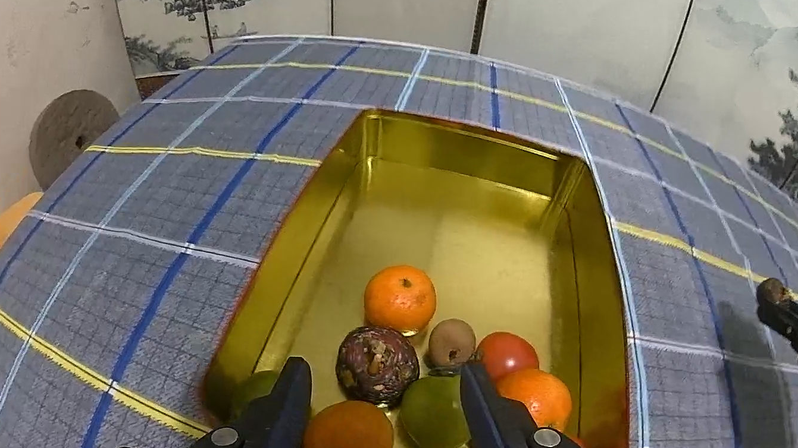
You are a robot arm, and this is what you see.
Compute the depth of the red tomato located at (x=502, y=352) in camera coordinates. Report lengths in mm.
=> Looks like 161 millimeters.
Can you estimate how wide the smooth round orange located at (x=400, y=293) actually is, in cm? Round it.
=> Somewhere near 4 centimeters.
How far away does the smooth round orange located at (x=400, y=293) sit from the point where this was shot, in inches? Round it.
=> That's 7 inches.
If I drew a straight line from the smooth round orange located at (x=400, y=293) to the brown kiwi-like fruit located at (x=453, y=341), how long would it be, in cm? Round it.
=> Close to 3 centimeters.
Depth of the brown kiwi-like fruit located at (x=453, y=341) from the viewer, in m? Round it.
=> Maybe 0.17 meters.
